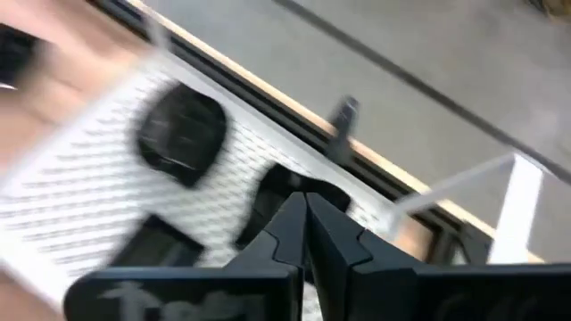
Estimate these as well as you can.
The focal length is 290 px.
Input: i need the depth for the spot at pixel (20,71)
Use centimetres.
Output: 27.9 centimetres
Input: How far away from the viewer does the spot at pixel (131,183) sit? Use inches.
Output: 10.5 inches
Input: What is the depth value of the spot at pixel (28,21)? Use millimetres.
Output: 309 millimetres
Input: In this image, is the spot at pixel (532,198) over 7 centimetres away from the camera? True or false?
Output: true
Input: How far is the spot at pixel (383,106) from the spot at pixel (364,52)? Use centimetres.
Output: 33.8 centimetres
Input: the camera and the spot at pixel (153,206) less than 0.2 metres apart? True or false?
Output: false
